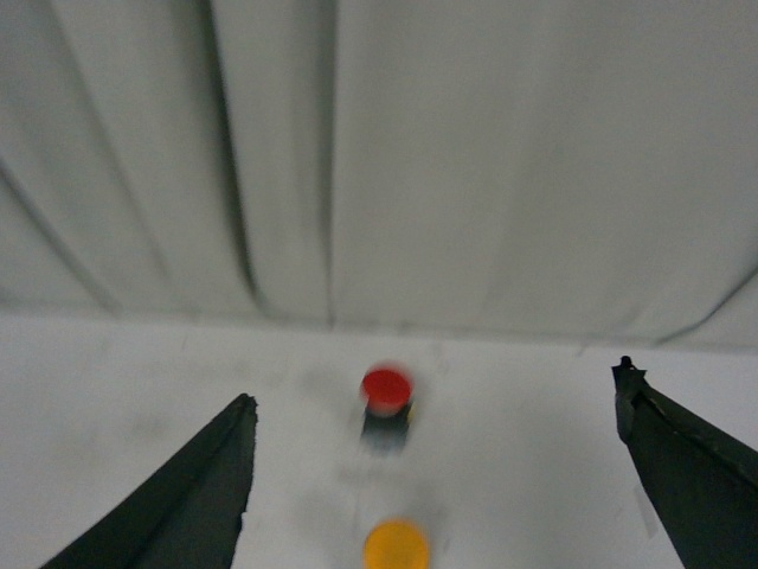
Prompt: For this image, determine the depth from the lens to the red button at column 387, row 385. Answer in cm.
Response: Its depth is about 33.5 cm.

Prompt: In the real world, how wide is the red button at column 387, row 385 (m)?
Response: About 0.035 m across.

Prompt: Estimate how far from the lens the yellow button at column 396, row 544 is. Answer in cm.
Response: Maybe 30.5 cm.

